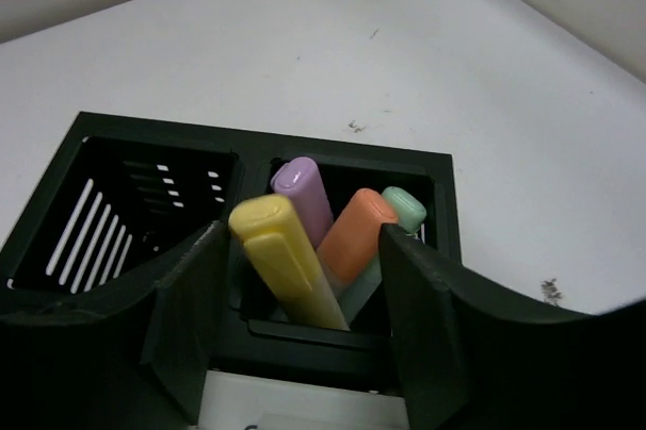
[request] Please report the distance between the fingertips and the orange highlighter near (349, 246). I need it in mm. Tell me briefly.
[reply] The distance separating the orange highlighter near (349, 246) from the fingertips is 43 millimeters.
